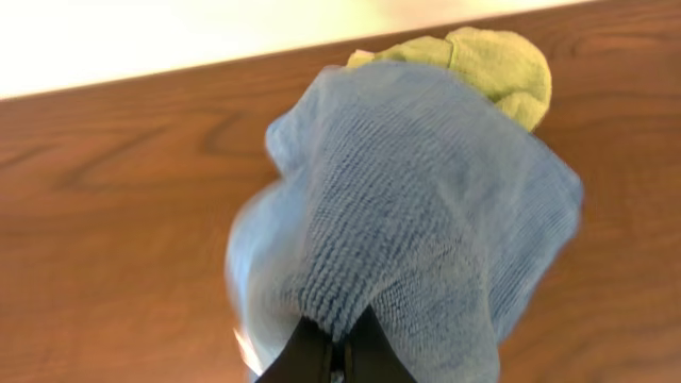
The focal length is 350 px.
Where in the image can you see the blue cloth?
[426, 234]

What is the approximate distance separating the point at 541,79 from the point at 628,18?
17.1cm

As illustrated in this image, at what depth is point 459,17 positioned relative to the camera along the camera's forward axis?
363 mm

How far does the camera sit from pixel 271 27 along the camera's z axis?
1.175 feet

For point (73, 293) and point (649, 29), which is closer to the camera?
point (73, 293)

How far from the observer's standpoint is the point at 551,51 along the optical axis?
1.107 feet

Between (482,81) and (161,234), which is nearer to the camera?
(482,81)

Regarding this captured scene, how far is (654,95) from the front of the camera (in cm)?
31.6

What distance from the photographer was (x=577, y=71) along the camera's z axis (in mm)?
328

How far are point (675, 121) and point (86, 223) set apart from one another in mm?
539

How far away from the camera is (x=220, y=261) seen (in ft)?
0.97

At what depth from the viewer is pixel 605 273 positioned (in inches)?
10.69

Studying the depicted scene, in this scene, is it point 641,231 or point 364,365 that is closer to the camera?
point 364,365

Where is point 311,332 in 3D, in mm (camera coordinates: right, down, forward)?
(-5, 30, 72)

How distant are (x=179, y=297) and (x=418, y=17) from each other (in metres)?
0.36

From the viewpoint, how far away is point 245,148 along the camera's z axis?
0.33m

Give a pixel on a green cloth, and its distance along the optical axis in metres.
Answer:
[500,64], 0.269 metres

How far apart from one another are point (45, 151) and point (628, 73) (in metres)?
0.57

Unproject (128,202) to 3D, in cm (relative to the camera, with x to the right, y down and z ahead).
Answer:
(-19.3, 1.2, 31.6)
